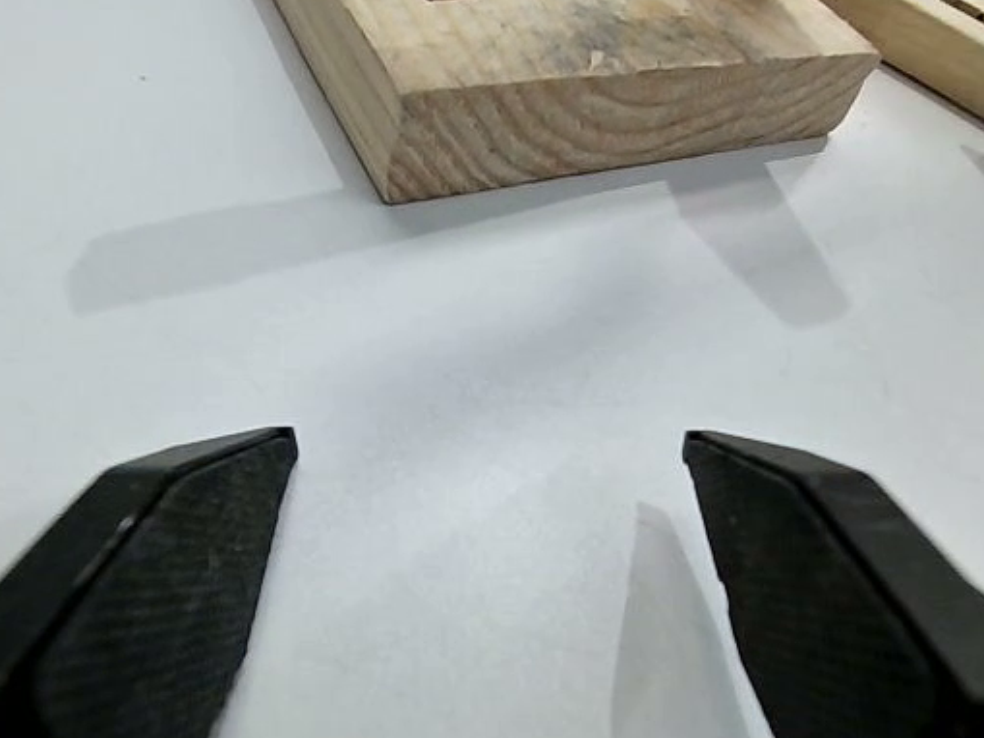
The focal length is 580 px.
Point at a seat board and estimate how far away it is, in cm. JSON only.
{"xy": [584, 39], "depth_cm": 13.9}
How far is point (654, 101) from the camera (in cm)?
14.7
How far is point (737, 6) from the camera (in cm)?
16.5
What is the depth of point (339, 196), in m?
0.137
